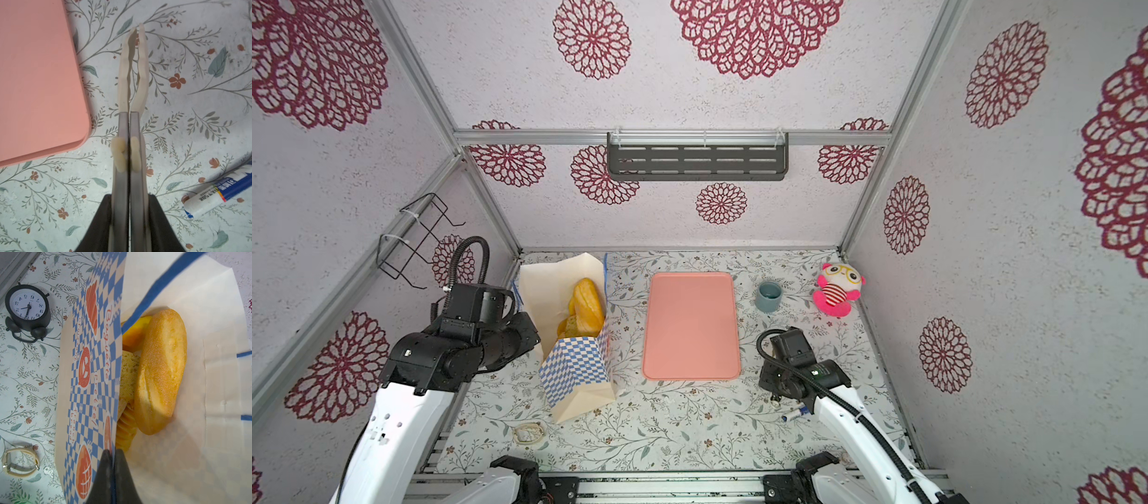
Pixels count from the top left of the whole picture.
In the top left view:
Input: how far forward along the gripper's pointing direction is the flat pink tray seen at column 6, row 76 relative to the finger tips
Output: 18.0 centimetres
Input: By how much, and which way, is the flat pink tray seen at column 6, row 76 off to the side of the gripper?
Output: left: 20.1 centimetres
